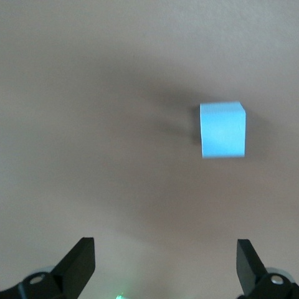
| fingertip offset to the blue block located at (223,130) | right 2.5 inches, up 3.1 inches, forward 6.3 inches |
